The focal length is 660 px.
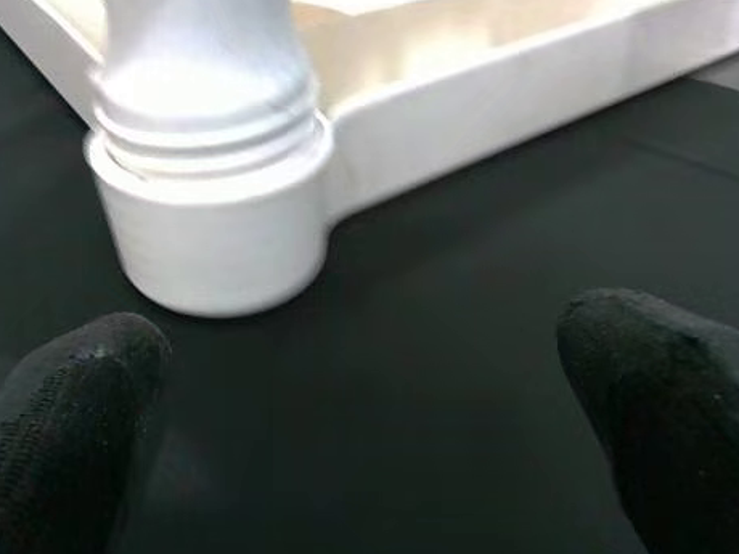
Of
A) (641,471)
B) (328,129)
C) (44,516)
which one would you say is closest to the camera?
(44,516)

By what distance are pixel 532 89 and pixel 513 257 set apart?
0.217ft

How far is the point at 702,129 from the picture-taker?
264 millimetres

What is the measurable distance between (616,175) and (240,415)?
16.0cm

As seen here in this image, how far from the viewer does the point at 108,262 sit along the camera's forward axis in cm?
17.8

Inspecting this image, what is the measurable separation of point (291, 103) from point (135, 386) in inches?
3.23

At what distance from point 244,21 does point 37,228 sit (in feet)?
0.329

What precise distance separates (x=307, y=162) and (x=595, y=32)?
0.425 feet

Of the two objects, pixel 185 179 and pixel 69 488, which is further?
pixel 185 179

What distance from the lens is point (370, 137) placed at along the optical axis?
18.7 cm

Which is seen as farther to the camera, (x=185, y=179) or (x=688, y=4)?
(x=688, y=4)

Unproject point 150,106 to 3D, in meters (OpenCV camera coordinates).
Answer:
(-0.046, -0.036, 0.133)

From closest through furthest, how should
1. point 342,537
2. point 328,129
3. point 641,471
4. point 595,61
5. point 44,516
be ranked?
point 44,516 < point 641,471 < point 342,537 < point 328,129 < point 595,61

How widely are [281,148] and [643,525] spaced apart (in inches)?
4.01

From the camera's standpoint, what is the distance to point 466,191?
21.8 cm

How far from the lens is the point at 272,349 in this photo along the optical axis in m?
0.159

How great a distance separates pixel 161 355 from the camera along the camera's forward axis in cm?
9.8

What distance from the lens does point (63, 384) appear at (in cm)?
7.2

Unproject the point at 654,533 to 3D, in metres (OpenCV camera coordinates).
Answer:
(0.034, 0.030, 0.080)

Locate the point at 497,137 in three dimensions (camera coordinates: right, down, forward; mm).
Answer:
(44, -48, 227)

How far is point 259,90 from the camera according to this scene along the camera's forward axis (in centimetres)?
13.8

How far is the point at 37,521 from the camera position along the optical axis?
6.0 cm

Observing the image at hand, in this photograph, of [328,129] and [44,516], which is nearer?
[44,516]
